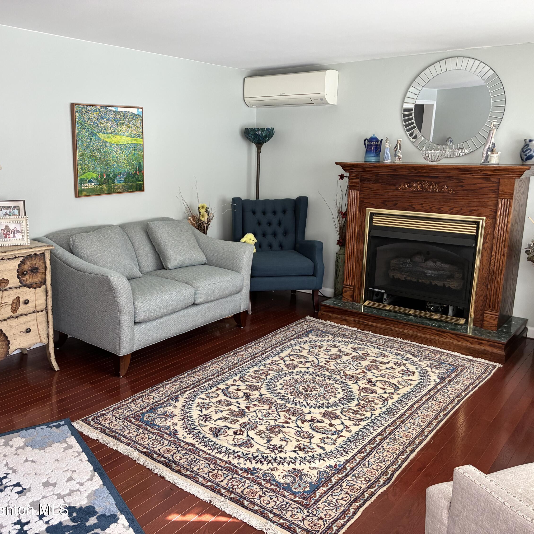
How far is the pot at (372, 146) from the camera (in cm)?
459.2
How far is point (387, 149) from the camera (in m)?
4.49
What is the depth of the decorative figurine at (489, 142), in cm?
401.7
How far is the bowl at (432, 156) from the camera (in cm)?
444.1
